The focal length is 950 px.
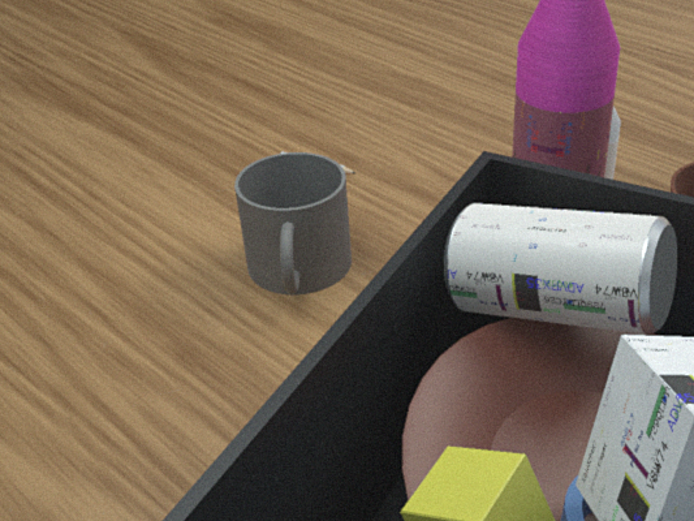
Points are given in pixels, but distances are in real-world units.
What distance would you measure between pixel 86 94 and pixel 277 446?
772 millimetres

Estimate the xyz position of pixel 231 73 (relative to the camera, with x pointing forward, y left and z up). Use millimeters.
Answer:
(1149, 137, 221)

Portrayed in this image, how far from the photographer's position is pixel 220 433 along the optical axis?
0.670 meters

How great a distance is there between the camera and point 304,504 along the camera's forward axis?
498 millimetres

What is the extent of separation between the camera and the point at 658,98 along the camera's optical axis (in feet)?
3.407

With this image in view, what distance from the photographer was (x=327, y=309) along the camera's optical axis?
775 mm

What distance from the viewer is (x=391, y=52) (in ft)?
3.846

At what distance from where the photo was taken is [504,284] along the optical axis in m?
0.538

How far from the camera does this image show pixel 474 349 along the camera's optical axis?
548 mm

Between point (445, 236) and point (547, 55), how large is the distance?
0.191 meters

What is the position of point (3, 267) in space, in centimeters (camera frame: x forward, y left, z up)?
(85.1, 30.1, -0.7)

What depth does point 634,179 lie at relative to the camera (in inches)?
35.74

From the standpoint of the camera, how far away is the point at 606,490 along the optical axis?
43.1 centimetres

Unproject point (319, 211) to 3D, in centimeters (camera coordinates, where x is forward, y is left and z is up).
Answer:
(75.4, 2.1, 3.8)
